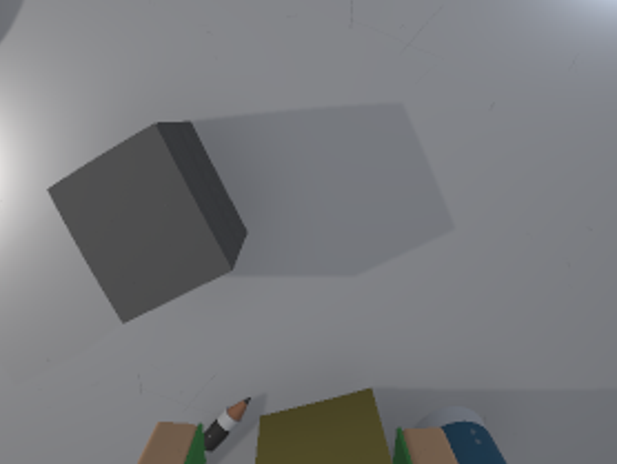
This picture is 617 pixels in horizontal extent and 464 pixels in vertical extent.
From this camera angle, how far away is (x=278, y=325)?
0.238 m

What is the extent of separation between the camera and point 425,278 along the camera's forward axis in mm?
234

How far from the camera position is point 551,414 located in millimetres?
255

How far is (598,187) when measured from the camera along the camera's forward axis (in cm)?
22.6

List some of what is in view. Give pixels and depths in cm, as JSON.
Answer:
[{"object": "block", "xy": [152, 218], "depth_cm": 16.5}]

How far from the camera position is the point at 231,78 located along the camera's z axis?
21.2cm

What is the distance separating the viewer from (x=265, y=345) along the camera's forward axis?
24.0 centimetres

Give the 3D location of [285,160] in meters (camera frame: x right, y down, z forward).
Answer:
(-0.010, -0.031, 0.220)

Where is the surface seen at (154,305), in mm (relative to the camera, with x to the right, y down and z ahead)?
(-55, 26, 172)

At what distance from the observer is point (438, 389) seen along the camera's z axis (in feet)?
0.815

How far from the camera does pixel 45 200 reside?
0.221 m
